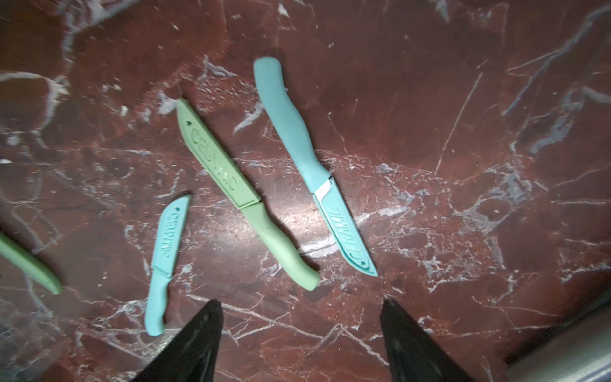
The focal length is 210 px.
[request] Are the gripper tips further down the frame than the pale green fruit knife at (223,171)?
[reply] Yes.
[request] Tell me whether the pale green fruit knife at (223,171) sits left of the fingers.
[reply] Yes.
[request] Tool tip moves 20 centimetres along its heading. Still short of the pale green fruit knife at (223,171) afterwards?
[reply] No.
